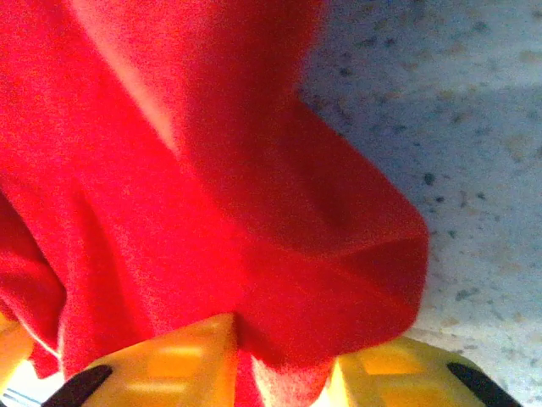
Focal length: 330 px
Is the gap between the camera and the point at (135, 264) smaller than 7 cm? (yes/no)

No.

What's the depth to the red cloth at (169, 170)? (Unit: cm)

9.4 cm.

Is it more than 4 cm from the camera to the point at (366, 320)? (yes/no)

Yes.

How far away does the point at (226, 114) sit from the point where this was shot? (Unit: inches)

3.0 in.

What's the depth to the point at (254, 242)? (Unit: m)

0.088 m.

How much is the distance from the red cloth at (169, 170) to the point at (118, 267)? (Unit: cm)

5.4 cm.

